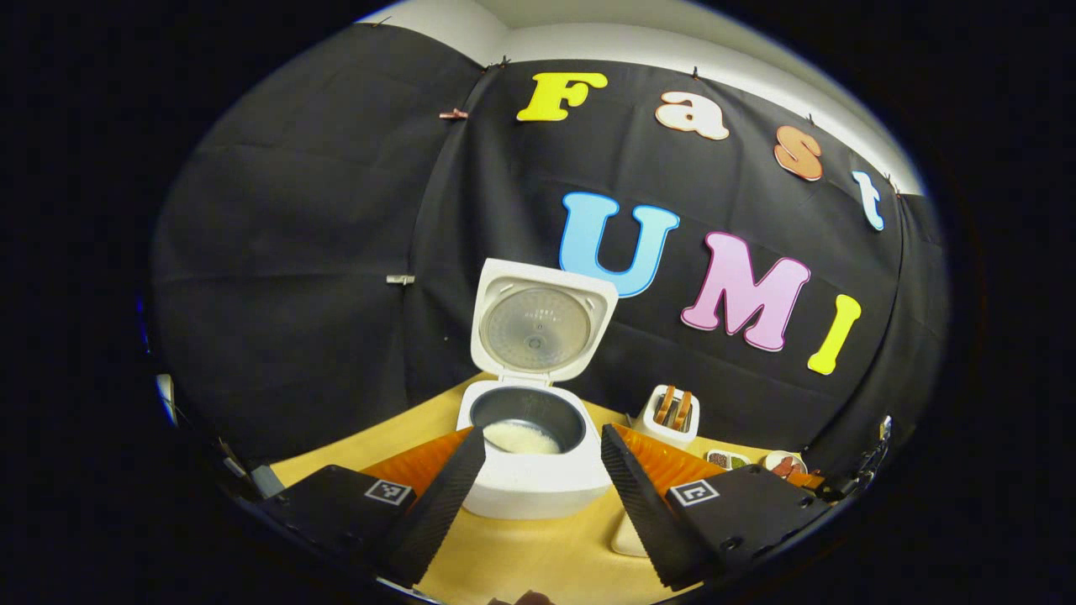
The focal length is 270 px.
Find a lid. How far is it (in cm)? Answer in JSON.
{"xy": [543, 307], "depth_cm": 46.5}
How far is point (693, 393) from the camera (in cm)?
63.0
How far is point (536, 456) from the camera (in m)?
0.286
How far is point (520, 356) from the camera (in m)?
0.513
